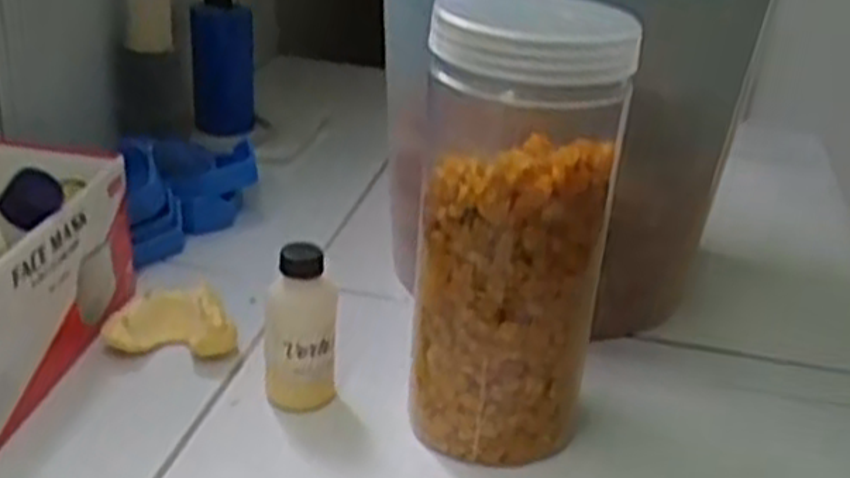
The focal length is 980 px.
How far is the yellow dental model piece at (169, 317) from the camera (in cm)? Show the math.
Edges: (101, 331), (237, 331)
Actual span ≈ 7.7 cm
Span in the image = 237 - 101 = 136 px
Distance = focal length · actual span / span in the image = 980 · 7.7 / 136 = 55.5 cm
